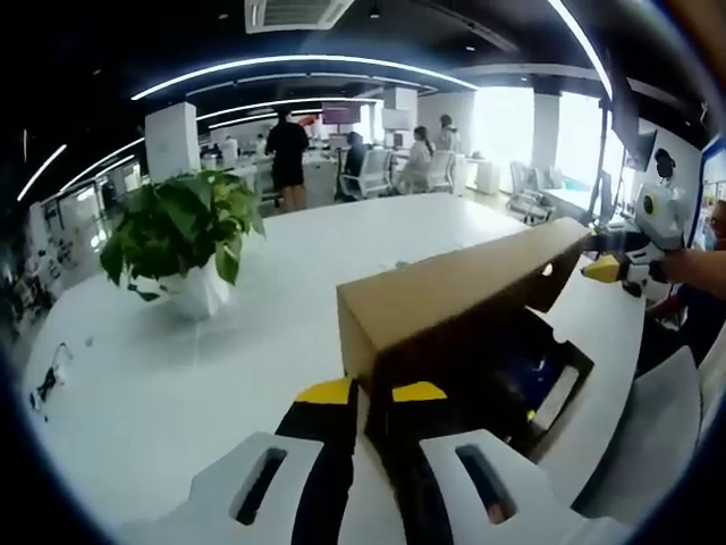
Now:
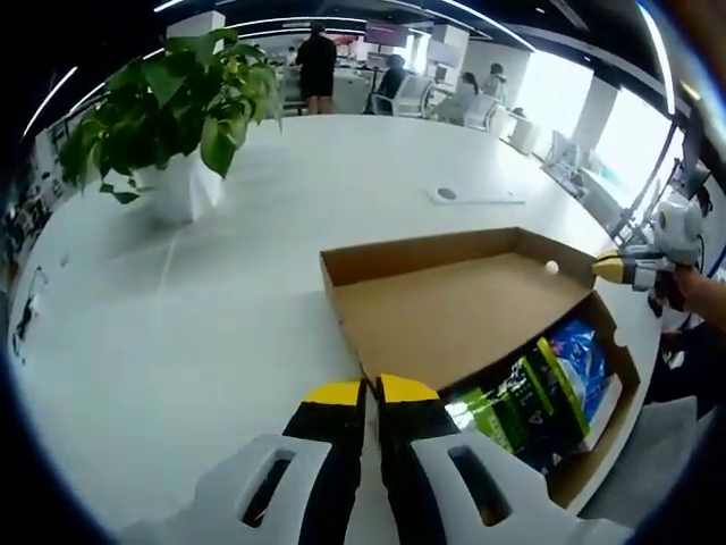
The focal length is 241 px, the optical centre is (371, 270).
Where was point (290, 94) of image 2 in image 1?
[266, 186]
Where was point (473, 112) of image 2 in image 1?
[434, 172]
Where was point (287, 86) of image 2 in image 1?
[262, 178]
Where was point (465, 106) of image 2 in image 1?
[425, 168]
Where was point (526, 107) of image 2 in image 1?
[482, 148]
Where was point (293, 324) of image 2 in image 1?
[299, 380]
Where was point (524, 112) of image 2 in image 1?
[482, 155]
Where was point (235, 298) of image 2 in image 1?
[255, 369]
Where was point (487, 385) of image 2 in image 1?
hidden
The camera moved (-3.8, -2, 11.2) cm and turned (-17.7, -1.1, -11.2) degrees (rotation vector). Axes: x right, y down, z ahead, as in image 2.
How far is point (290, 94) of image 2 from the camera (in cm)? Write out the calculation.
Same point in image 1: (266, 186)
Lens distortion: too large to triangulate
Depth by eye ~ 212.1 cm
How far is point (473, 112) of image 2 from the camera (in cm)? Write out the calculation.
Same point in image 1: (434, 172)
Lens distortion: too large to triangulate
Depth by eye ~ 235.0 cm
